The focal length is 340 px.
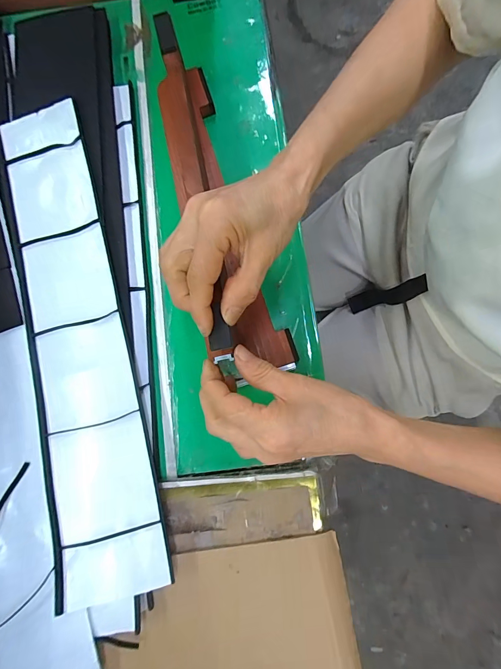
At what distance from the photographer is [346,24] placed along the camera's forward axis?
1.220m

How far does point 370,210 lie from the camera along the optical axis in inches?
16.82

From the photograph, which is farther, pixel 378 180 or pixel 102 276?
pixel 378 180

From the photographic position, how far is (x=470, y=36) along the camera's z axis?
227 mm

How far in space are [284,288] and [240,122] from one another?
20.2 centimetres

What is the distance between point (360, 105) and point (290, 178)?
7.7 cm

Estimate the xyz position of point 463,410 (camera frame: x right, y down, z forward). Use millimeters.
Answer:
(267, 96, 414)

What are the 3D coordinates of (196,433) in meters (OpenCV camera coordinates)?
(-0.052, 0.095, 0.318)

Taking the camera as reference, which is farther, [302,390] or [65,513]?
[65,513]

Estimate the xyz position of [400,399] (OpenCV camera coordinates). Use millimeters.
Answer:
(201, 88, 444)

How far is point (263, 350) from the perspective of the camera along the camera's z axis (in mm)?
315

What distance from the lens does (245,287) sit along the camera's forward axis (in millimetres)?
220

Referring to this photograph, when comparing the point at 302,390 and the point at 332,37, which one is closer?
the point at 302,390

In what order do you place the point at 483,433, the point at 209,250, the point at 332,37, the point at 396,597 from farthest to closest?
the point at 332,37 > the point at 396,597 > the point at 483,433 > the point at 209,250

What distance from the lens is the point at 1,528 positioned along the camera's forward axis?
29.5cm

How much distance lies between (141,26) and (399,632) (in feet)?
4.351

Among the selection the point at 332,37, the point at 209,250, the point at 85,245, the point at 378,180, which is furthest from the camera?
the point at 332,37

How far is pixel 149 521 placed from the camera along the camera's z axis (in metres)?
0.283

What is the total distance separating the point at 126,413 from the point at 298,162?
24.9 cm

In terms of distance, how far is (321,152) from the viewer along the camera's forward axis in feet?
0.749

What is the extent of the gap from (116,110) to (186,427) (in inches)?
14.22

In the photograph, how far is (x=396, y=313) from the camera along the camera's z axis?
0.443 m

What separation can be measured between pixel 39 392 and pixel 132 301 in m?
0.123
